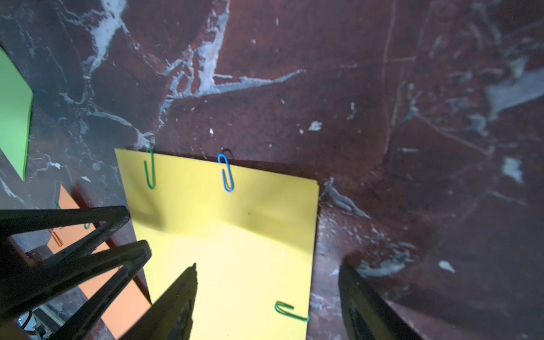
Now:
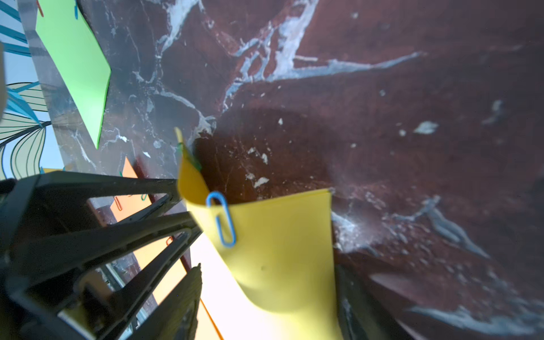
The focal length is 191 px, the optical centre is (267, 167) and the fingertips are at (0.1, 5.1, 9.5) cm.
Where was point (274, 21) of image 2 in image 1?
[193, 44]
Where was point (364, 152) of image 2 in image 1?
[278, 150]
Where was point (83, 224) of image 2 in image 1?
[5, 264]
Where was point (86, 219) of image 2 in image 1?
[7, 257]
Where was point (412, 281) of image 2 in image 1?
[329, 249]
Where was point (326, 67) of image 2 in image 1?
[240, 83]
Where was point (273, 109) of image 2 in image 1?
[203, 121]
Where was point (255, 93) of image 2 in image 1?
[186, 108]
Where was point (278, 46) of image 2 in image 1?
[200, 66]
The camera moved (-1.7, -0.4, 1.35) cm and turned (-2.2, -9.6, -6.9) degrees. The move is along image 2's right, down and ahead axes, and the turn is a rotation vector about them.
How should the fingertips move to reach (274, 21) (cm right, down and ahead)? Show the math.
Same point in image 1: (193, 44)
Lens distortion: small
With the camera's turn undone = (193, 44) rotated by (2.2, 9.6, 6.9) degrees = (242, 33)
Parallax in x = 242 - 274 = -32 px
Pixels from centre = 242 - 267 = -25 px
Depth = (focal length × move right - pixels from centre × move ahead) / parallax = (191 × (-1.7) - (-25) × 1.35) / (-32) = (-324.7 - (-33.75)) / (-32) = -290.95 / (-32) = 9.1 cm
Right of the camera ≈ 0.3 cm
Down from the camera ≈ -6.5 cm
From the fingertips = (right, down, depth) - fingertips = (0.3, -6.5, 9.1) - (0.1, 5.1, 9.5) = (0.2, -11.6, -0.4) cm
Between the fingers? no
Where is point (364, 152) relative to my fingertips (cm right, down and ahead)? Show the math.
Same point in image 1: (278, 150)
Lens distortion: small
With the camera's turn undone = (278, 150) rotated by (2.2, 9.6, 6.9) degrees = (313, 146)
Parallax in x = 313 - 364 = -51 px
Pixels from centre = 313 - 267 = 46 px
Depth = (focal length × move right - pixels from centre × move ahead) / parallax = (191 × (-1.7) - 46 × 1.35) / (-51) = (-324.7 - 62.1) / (-51) = -386.8 / (-51) = 7.6 cm
Right of the camera = (x - centre x) × depth / focal length = (364 - 267) × 7.6 / 191 = 3.9 cm
Down from the camera = (y - centre y) × depth / focal length = (152 - 167) × 7.6 / 191 = -0.6 cm
From the fingertips = (right, down, depth) - fingertips = (3.9, -0.6, 7.6) - (0.1, 5.1, 9.5) = (3.8, -5.7, -1.9) cm
Between the fingers? no
